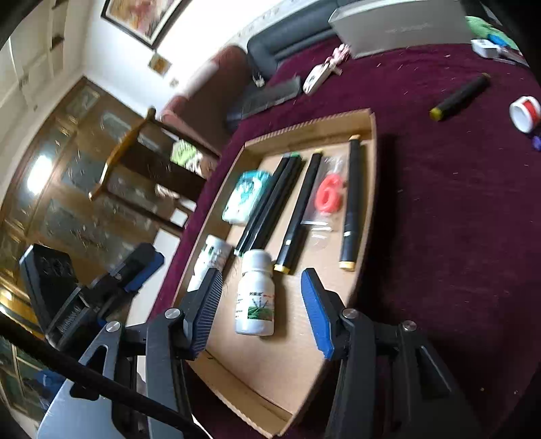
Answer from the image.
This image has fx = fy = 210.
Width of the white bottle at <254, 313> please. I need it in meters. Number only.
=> 0.033
